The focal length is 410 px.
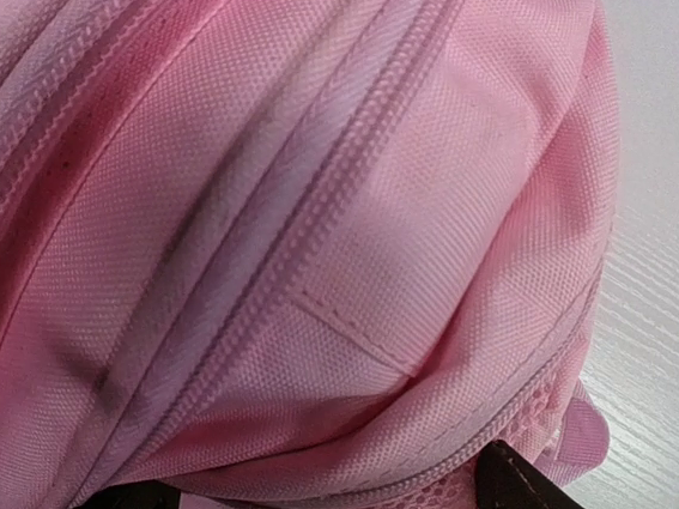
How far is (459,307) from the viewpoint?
2.94 inches

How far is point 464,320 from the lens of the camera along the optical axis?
0.242ft

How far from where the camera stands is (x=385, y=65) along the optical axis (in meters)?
0.057

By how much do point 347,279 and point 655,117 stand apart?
0.634 feet

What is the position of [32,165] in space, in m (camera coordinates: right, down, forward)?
(-0.044, -0.013, 0.046)

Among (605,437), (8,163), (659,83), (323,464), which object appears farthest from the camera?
(659,83)

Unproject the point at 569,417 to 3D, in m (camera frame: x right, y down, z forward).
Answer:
(0.086, 0.061, 0.128)

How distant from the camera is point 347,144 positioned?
56 mm

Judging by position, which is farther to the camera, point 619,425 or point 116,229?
point 619,425

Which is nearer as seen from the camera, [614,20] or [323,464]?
[323,464]

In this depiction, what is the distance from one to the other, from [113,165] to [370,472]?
68mm

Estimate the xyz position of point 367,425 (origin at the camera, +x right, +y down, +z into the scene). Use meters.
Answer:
(0.005, 0.032, 0.071)

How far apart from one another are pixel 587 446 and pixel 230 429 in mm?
135

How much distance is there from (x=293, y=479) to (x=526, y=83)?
9.1cm

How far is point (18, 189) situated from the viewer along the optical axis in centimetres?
4.6

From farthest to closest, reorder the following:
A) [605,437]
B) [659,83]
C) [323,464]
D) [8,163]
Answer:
1. [659,83]
2. [605,437]
3. [323,464]
4. [8,163]

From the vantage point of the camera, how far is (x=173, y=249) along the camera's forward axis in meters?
0.054

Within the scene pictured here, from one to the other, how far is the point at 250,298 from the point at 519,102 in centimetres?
6.4

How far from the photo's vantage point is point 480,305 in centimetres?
7.4

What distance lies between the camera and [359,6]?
5.5 cm

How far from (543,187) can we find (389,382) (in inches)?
2.02

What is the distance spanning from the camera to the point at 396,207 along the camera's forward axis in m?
0.064

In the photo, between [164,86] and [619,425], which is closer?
[164,86]
